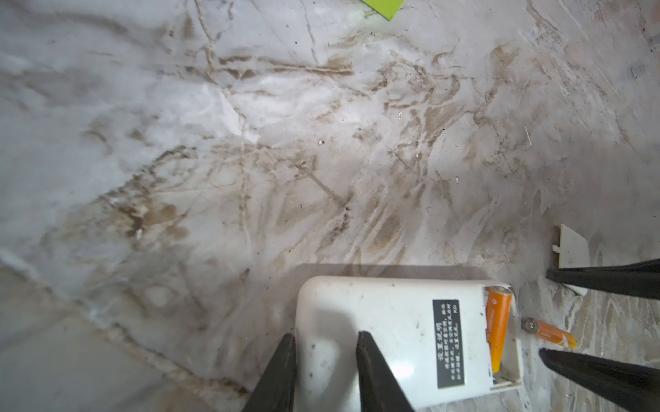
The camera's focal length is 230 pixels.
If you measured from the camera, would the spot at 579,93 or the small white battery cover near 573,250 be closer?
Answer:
It's the small white battery cover near 573,250.
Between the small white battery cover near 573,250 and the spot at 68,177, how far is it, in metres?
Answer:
roughly 0.325m
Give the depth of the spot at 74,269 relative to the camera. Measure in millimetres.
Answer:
It's about 83mm away.
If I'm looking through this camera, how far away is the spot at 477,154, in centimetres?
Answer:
Approximately 17.8cm.
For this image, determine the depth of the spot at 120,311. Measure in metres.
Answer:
Close to 0.086m.
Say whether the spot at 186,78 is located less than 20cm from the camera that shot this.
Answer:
Yes.
